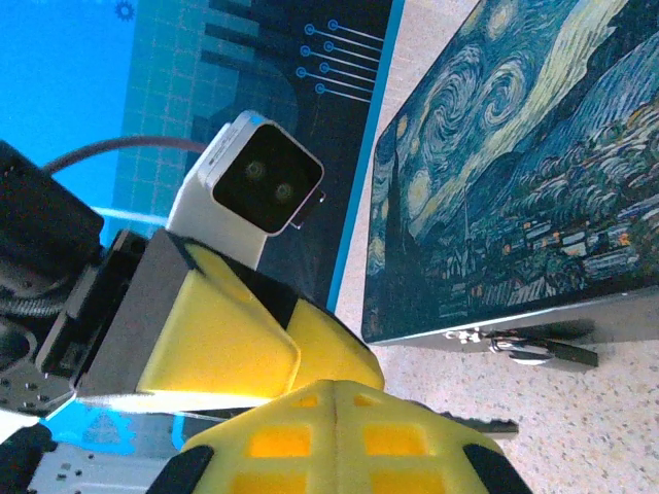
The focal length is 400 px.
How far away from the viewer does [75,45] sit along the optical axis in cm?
63.7

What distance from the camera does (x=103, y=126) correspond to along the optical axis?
0.667 meters

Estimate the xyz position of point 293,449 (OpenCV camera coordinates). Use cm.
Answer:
(-0.7, 3.6, 7.3)

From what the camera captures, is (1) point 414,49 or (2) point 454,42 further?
(1) point 414,49

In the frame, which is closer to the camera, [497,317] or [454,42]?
[497,317]

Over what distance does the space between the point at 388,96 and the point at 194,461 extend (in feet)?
2.086

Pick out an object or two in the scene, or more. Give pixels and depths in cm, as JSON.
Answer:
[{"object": "padlock", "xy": [535, 353], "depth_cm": 19.7}, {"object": "box", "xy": [515, 185], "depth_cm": 16.5}]

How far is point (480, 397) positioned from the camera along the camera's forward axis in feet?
0.964

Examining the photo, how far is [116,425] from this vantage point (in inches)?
29.95

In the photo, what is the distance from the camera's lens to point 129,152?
2.239 feet

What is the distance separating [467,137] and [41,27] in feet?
2.387

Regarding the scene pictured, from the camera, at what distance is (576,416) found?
8.48 inches

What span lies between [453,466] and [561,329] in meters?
0.144

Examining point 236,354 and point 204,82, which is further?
point 204,82

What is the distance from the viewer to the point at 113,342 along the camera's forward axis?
12.5cm

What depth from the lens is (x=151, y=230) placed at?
28.05 inches

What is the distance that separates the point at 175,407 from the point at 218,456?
0.238ft

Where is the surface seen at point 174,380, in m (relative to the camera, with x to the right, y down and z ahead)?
(-0.040, 0.033, 0.104)
